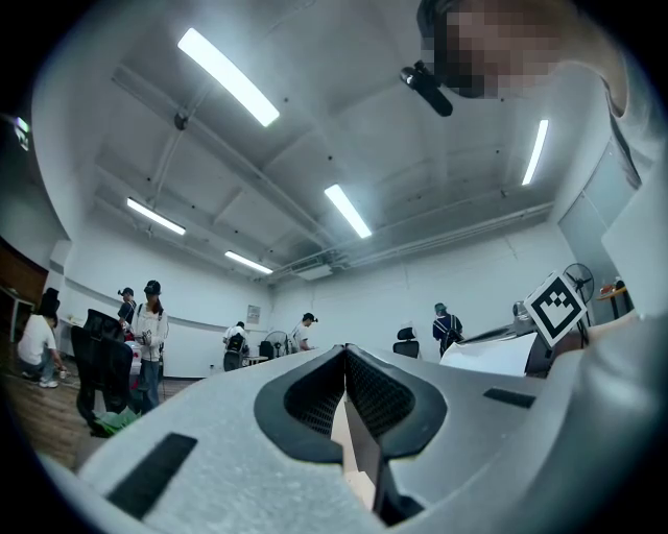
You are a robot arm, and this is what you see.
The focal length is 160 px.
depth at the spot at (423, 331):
2.822m
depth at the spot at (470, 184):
2.628m
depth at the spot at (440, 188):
2.812m
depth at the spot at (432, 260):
3.193m
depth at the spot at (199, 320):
3.061m
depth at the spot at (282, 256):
4.373m
